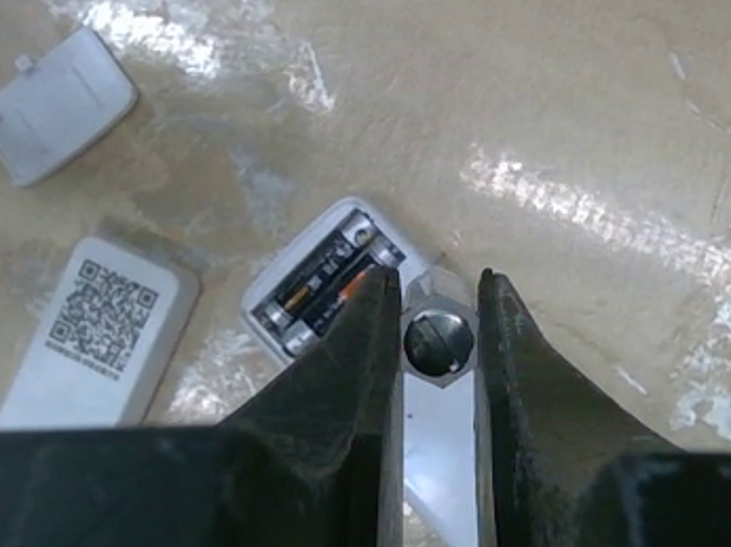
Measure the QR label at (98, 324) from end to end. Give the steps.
True size: about 2.8 cm
Opposite edges: (81, 362), (122, 276)
Size in the image = sqrt((122 - 81)^2 + (362 - 276)^2) = 95 px
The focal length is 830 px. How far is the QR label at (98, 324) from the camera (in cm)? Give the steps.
Distance from the camera = focal length * true size / size in the image = 830 * 2.8 / 95 = 24.5 cm
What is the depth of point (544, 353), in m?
0.107
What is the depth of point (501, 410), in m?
0.088
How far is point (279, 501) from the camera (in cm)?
4.2
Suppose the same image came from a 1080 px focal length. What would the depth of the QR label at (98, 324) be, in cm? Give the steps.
Distance from the camera = focal length * true size / size in the image = 1080 * 2.8 / 95 = 31.8 cm
